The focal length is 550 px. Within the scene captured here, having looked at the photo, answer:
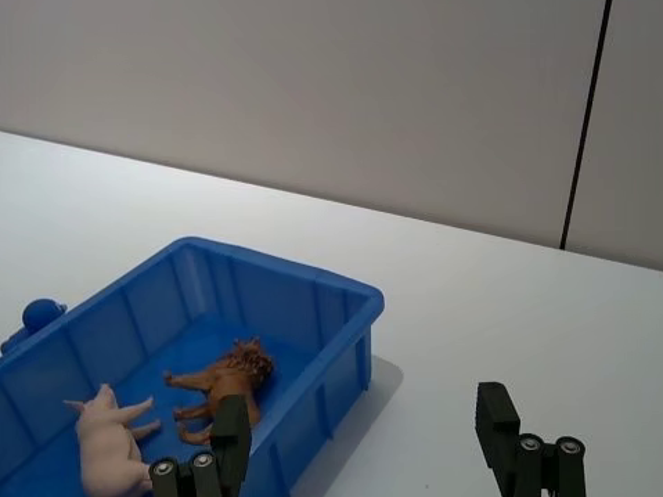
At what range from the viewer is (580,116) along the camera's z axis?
1.465 feet

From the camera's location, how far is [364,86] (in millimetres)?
537

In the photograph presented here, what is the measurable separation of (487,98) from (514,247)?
13.8 cm

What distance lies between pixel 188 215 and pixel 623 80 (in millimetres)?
440

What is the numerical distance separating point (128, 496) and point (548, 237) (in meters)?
0.413

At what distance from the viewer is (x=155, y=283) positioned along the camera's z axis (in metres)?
0.406

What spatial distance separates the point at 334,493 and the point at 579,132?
34.7cm

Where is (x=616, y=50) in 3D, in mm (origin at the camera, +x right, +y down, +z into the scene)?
(216, -150, 410)

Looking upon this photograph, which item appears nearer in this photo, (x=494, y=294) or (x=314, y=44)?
(x=494, y=294)

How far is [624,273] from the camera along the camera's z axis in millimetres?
464

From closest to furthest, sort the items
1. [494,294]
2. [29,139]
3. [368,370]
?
[368,370], [494,294], [29,139]

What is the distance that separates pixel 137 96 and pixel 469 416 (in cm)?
56.5

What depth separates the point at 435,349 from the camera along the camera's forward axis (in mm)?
409

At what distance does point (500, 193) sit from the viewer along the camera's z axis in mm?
518

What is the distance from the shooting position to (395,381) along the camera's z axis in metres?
0.384

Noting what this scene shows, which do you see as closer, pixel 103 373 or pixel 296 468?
pixel 296 468

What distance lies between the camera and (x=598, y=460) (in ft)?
1.042

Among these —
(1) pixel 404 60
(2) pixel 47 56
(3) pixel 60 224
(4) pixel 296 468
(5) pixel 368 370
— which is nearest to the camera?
(4) pixel 296 468

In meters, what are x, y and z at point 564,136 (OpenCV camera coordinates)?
(0.198, -0.096, 0.461)

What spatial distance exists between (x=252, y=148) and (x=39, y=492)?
42.4cm

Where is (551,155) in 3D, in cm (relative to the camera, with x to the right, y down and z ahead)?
(19.3, -8.1, 47.4)

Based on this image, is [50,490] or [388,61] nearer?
[50,490]

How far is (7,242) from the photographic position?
0.592 m
